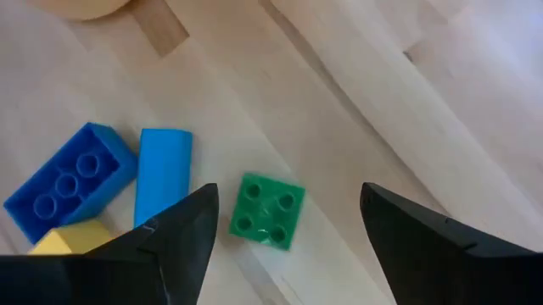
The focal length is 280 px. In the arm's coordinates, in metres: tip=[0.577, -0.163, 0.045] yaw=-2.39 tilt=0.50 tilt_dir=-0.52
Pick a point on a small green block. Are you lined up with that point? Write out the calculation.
Small green block: pixel (268, 206)
Where the gripper would land: (300, 195)
Gap right in the picture ≈ -0.015 m
Gap up in the picture ≈ -0.005 m
Picture right, in the arm's axes = (cos(yaw), sin(yaw)) = (cos(-2.39), sin(-2.39)) = (-0.731, -0.683)
Picture up, in the arm's axes = (-sin(yaw), cos(yaw)) = (0.683, -0.731)
Move = gap right * picture right + gap up * picture up = -0.015 * (-0.731, -0.683) + (-0.005) * (0.683, -0.731) = (0.008, 0.014) m
New position = tip + move = (0.577, -0.163) + (0.008, 0.014) = (0.585, -0.149) m
Distance to move = sqrt(0.008^2 + 0.014^2) = 0.016 m
Lined up (within 0.02 m)? 0.016 < 0.02, so yes
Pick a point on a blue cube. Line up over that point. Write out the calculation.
Blue cube: pixel (89, 170)
Where the gripper would land: (300, 195)
Gap right in the picture ≈ -0.110 m
Gap up in the picture ≈ 0.011 m
Picture right, in the arm's axes = (cos(yaw), sin(yaw)) = (cos(-2.39), sin(-2.39)) = (-0.731, -0.683)
Picture up, in the arm's axes = (-sin(yaw), cos(yaw)) = (0.683, -0.731)
Move = gap right * picture right + gap up * picture up = -0.110 * (-0.731, -0.683) + 0.011 * (0.683, -0.731) = (0.088, 0.067) m
New position = tip + move = (0.577, -0.163) + (0.088, 0.067) = (0.665, -0.096) m
Distance to move = sqrt(0.088^2 + 0.067^2) = 0.111 m
Lined up to begin with (within 0.02 m)? 0.111 >= 0.02, so no
